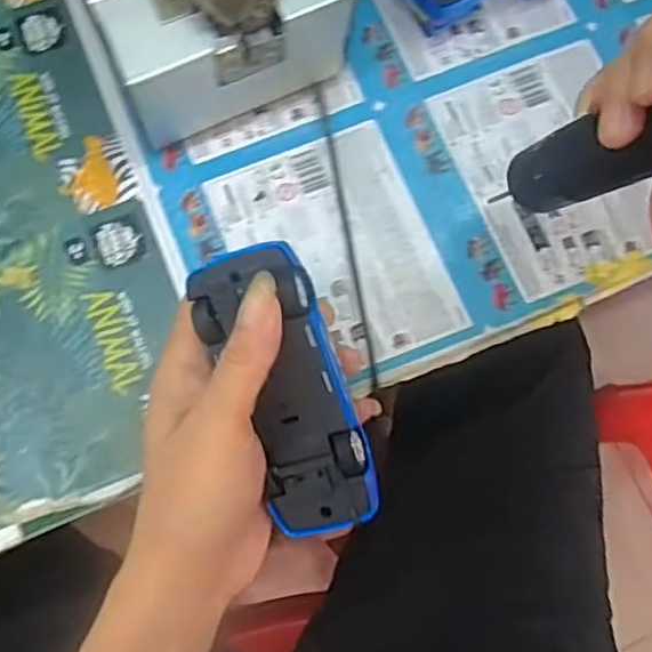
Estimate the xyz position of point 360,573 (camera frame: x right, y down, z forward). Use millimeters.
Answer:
(24, 187, 566)

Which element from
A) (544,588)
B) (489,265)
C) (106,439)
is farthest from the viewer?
(544,588)

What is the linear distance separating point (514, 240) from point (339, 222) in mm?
99

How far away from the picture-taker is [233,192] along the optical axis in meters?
0.404

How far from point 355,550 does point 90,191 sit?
34.4cm

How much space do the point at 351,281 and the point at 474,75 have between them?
0.493 ft

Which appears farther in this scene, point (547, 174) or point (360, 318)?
point (360, 318)

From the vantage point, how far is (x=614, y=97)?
0.265 m

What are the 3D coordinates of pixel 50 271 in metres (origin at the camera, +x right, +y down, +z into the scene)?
(-0.154, -0.031, 0.385)

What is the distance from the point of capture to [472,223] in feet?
1.357

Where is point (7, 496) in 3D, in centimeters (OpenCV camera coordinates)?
(-16.5, 8.8, 36.3)

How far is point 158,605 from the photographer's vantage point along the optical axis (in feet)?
0.939

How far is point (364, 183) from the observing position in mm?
410

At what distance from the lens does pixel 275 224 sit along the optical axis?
1.318 ft

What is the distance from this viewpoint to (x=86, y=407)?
0.372 m

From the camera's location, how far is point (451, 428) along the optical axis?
0.580 m

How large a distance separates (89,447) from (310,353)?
14.0 cm

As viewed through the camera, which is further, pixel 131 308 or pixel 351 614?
pixel 351 614

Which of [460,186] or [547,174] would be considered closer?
[547,174]

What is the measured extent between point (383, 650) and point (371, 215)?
1.069 ft

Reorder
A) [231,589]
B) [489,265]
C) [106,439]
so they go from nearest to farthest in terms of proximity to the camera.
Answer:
[231,589] < [106,439] < [489,265]

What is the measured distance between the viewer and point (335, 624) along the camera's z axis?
1.832ft

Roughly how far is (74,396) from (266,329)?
140mm
